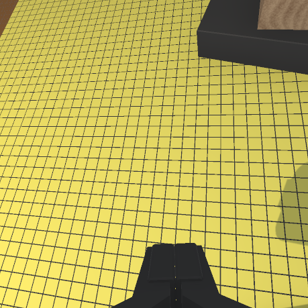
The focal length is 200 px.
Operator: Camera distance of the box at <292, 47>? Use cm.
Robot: 17.4 centimetres.
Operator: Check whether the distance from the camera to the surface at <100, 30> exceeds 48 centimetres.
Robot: Nope.
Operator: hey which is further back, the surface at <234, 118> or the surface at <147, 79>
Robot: The surface at <147, 79>.
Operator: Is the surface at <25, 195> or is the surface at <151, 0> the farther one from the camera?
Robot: The surface at <151, 0>.
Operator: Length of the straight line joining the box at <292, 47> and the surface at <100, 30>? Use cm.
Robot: 24.6 centimetres.
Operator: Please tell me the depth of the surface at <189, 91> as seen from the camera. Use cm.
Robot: 22.1 centimetres.
